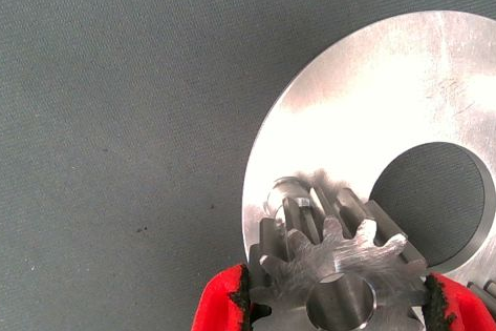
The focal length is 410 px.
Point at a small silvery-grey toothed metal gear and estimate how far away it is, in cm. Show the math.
Pixel: (343, 295)
Edge pixels: (252, 293), (419, 304)
Size in the image = √((419 − 252)² + (304 − 293)²) = 167 px
Physical size ≈ 3.8 cm
Depth = focal length × physical size / size in the image = 410 × 3.8 / 167 = 9.3 cm
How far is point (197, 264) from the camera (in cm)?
14.2
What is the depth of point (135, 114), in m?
0.128
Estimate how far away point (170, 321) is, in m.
0.145
